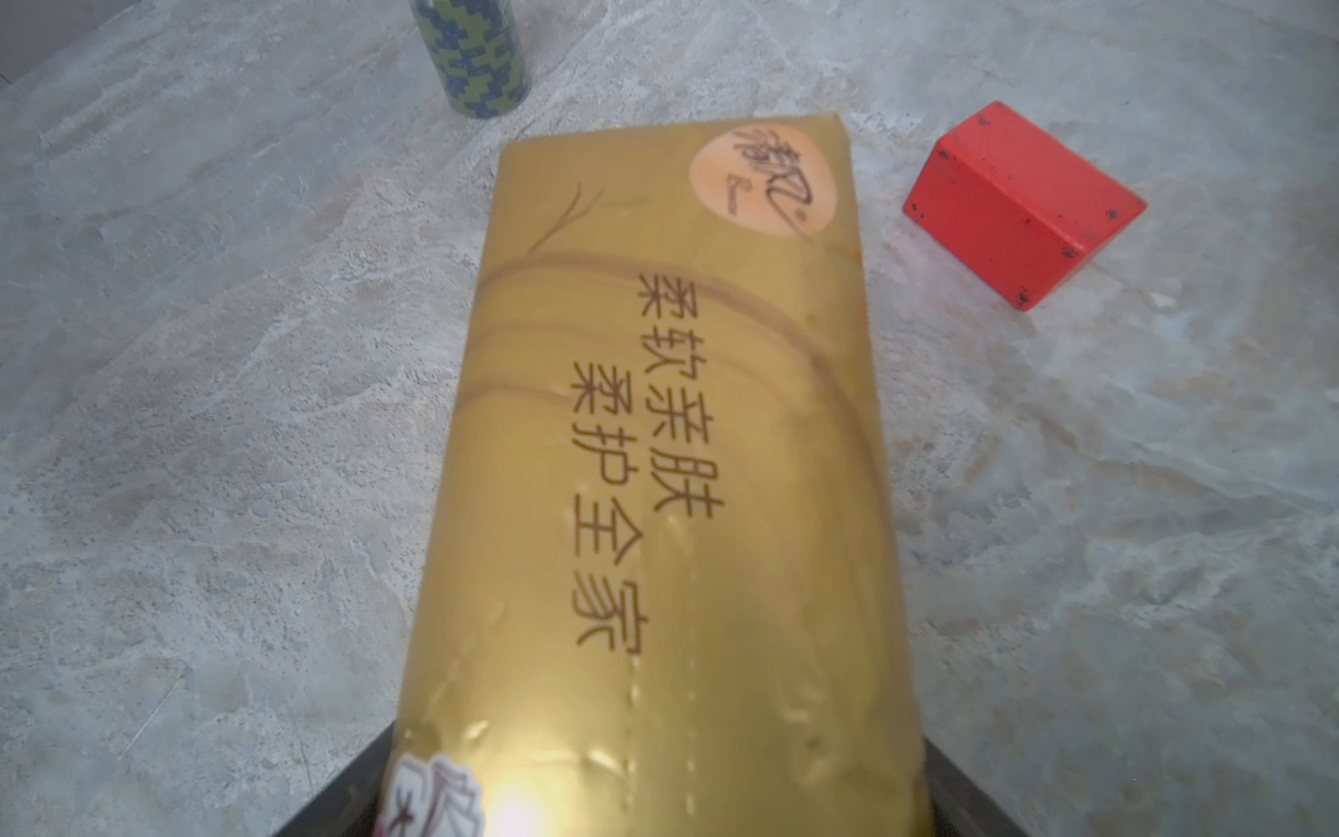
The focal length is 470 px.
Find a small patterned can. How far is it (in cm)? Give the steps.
Location: (475, 54)
Opposite edges: (434, 63), (519, 42)
Size in the image = sqrt((519 - 434)^2 + (63 - 42)^2) = 88 px
True size: about 3.9 cm
Depth = focal length * true size / size in the image = 470 * 3.9 / 88 = 20.8 cm
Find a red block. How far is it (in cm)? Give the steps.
Location: (1022, 203)
Opposite edges: (942, 137), (1085, 259)
Size in the image = sqrt((1085 - 942)^2 + (259 - 137)^2) = 188 px
True size: about 5.8 cm
Depth = focal length * true size / size in the image = 470 * 5.8 / 188 = 14.5 cm
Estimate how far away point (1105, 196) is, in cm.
14.6
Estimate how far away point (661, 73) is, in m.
0.230
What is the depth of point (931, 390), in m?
0.160
